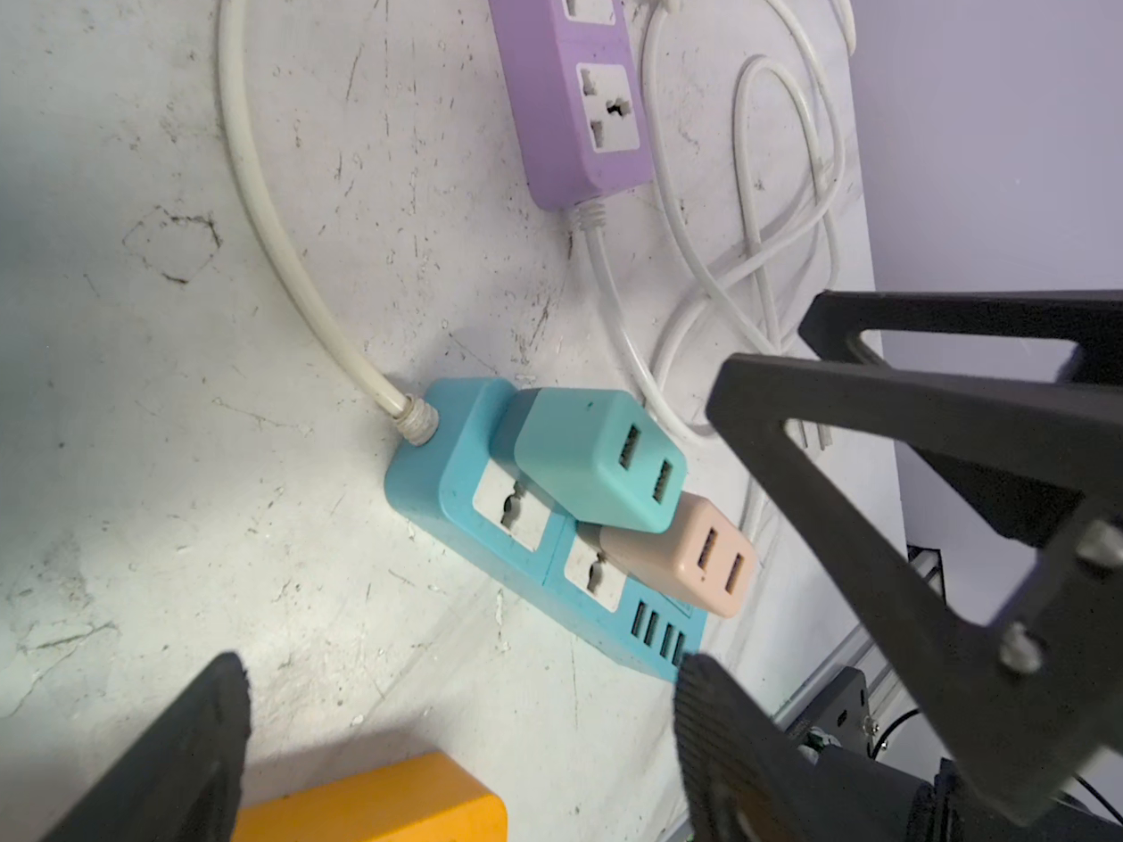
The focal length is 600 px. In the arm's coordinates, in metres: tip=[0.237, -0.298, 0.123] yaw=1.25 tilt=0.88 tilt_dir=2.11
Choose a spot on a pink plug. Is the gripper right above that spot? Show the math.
Pink plug: at (687, 554)
Going straight down, the gripper lands at: (241, 582)
Offset right in the image ≈ 0.107 m
Offset up in the image ≈ 0.006 m
Image right, in the arm's axes = (cos(yaw), sin(yaw)) = (cos(1.25), sin(1.25)) = (0.315, 0.949)
Image up, in the arm's axes = (-sin(yaw), cos(yaw)) = (-0.949, 0.315)
Move = offset right · image right + offset up · image up = 0.107 · (0.315, 0.949) + 0.006 · (-0.949, 0.315) = (0.028, 0.103) m
New position = tip + move = (0.237, -0.298) + (0.028, 0.103) = (0.265, -0.195) m
Distance to move = √(0.028² + 0.103²) = 0.107 m
Lined up (within 0.02 m)? 0.107 ≥ 0.02, so no
